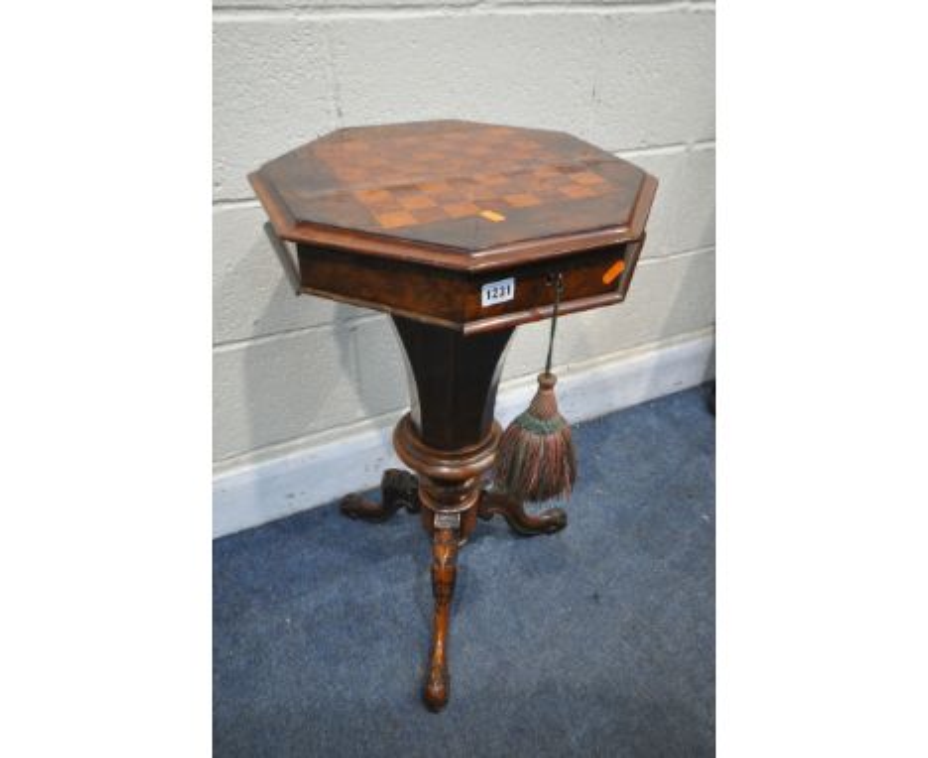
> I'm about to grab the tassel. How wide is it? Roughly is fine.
0.09 m.
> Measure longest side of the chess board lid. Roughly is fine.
0.44 m.
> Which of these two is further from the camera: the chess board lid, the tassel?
The tassel.
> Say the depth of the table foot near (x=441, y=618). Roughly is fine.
1.18 m.
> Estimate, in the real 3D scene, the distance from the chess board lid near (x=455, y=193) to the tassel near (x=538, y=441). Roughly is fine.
0.34 m.
